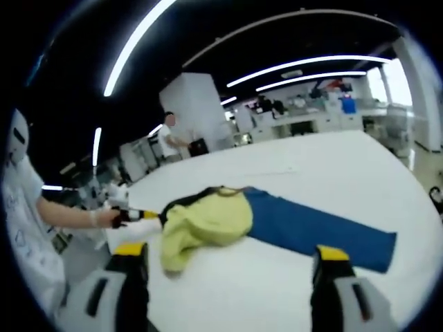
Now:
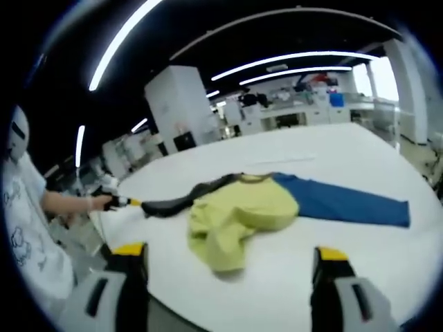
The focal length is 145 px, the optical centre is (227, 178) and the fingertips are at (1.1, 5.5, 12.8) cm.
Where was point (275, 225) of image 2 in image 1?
[220, 242]
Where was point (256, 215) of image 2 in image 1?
[203, 229]
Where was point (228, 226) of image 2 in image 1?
[175, 234]
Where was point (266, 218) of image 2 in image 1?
[212, 233]
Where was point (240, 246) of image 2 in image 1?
[182, 253]
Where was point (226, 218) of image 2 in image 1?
[175, 227]
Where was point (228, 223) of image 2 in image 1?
[175, 232]
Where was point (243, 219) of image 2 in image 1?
[193, 230]
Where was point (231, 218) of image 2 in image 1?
[181, 228]
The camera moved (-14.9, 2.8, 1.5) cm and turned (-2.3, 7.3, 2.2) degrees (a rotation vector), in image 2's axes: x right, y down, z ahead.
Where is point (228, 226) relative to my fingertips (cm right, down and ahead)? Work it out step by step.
In image 1: (175, 234)
Lens distortion: too large to triangulate
Estimated depth ~ 26.1 cm
Right of the camera ~ 0.2 cm
Down from the camera ~ 9.0 cm
From the fingertips = (right, down, depth) - fingertips = (0.2, 9.0, 26.1) - (1.1, 5.5, 12.8) = (-0.9, 3.5, 13.3) cm
Between the fingers? no
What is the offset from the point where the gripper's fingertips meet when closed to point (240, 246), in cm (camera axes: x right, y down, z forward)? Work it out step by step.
In image 1: (182, 253)
Lens distortion: too large to triangulate
Estimated depth ~ 23.9 cm
Right of the camera ~ 2.2 cm
Down from the camera ~ 12.1 cm
From the fingertips = (right, down, depth) - fingertips = (2.2, 12.1, 23.9) - (1.1, 5.5, 12.8) = (1.1, 6.6, 11.1) cm
Between the fingers? no
